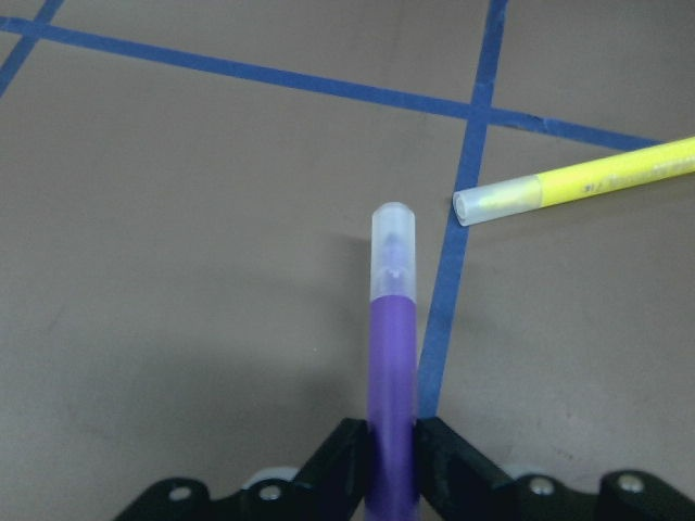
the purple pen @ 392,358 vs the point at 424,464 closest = the point at 424,464
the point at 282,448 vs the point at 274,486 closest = the point at 274,486
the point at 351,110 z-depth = 24.9cm
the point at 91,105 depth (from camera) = 25.1cm
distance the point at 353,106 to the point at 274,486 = 19.0cm
